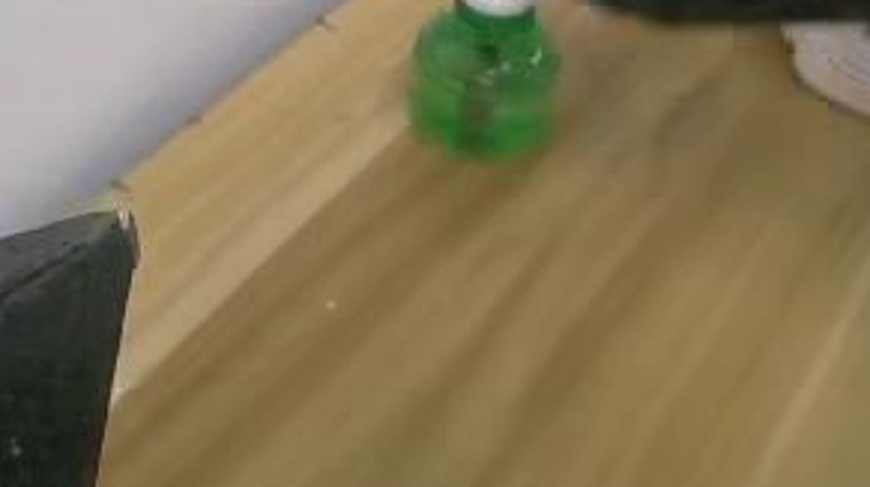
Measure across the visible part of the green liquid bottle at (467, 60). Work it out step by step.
Real span ~ 4.2 cm
Endpoints: (417, 55), (557, 71)
Span in pixels = sqrt((557 - 417)**2 + (71 - 55)**2) = 141 px
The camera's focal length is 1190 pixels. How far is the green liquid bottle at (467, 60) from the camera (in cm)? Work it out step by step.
Distance = focal length * real span / span in pixels = 1190 * 4.2 / 141 = 35.4 cm
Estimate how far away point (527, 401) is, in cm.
29.9
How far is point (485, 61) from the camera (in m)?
0.346
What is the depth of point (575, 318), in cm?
32.0
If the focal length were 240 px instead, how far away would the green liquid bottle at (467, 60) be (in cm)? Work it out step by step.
Distance = focal length * real span / span in pixels = 240 * 4.2 / 141 = 7.1 cm
